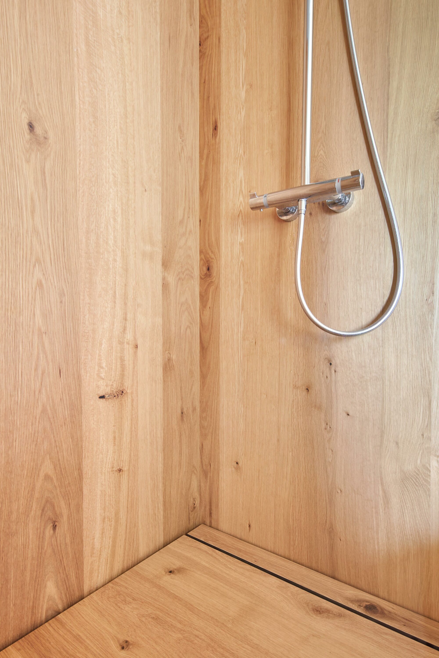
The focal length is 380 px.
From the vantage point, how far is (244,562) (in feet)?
3.23

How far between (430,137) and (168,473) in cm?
102

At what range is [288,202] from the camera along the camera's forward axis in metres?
0.88

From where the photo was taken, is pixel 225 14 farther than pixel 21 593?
Yes

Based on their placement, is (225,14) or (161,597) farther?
(225,14)

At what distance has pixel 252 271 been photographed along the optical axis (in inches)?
41.3

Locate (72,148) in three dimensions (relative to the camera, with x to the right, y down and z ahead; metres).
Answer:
(-0.31, -0.38, 0.80)

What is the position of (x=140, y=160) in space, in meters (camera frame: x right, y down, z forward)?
(-0.20, -0.42, 0.96)

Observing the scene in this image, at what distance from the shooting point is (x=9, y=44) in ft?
2.25

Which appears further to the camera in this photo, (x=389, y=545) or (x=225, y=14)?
(x=225, y=14)

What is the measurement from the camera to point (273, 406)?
1.02 m

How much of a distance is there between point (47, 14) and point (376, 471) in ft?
3.80

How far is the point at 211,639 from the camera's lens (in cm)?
76

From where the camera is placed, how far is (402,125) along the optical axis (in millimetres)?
789

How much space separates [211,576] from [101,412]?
49 cm

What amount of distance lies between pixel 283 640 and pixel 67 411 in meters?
0.63

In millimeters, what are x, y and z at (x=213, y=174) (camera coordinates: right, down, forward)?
(-18, -452, 1117)

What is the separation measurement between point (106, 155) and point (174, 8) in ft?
1.68

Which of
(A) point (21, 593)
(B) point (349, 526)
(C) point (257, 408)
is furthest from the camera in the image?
(C) point (257, 408)

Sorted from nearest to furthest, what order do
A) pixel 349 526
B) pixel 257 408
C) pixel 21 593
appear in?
pixel 21 593 → pixel 349 526 → pixel 257 408

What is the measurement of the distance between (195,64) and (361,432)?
3.62ft

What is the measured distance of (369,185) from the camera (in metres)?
0.84

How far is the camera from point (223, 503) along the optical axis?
3.72 ft
